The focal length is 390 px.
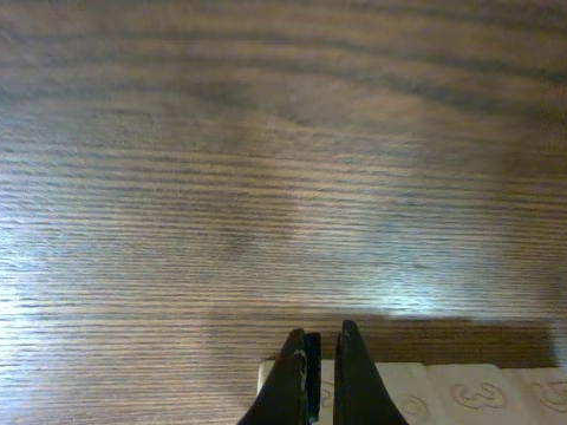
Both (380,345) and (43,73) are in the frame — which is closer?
(43,73)

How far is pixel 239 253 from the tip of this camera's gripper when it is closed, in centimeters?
3.6

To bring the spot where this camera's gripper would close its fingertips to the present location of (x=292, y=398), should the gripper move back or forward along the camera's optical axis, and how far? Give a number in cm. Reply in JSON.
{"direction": "back", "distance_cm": 3.2}

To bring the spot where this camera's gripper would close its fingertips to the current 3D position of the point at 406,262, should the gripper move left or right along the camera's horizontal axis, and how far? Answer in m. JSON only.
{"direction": "right", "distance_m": 0.033}

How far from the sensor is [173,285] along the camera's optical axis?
118 millimetres

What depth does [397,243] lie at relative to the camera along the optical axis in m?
0.117

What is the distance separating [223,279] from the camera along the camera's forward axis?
0.119 metres

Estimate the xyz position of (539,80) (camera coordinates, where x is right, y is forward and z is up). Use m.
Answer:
(0.071, 0.100, 0.036)

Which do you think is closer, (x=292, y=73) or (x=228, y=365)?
(x=292, y=73)

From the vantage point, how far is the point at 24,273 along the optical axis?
4.48 inches

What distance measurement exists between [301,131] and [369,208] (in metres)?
0.030

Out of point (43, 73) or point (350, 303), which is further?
point (350, 303)

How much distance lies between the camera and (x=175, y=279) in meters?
0.118

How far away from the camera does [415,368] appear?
0.445 ft

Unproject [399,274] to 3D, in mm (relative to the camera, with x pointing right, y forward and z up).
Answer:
(38, 122, -20)

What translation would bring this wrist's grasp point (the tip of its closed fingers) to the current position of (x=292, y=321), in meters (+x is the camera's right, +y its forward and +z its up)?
(-0.004, 0.032, -0.002)

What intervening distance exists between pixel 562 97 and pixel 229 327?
0.122 meters

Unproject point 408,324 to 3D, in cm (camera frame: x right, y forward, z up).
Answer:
(4.4, 13.0, -3.9)

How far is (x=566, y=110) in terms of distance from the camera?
0.104 meters

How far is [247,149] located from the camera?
10.3cm

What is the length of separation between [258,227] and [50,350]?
7.7cm

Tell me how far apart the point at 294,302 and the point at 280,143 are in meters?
0.052

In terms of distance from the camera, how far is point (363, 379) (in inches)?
2.57

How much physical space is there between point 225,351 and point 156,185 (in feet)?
0.198

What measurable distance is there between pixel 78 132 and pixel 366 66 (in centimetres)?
7.4
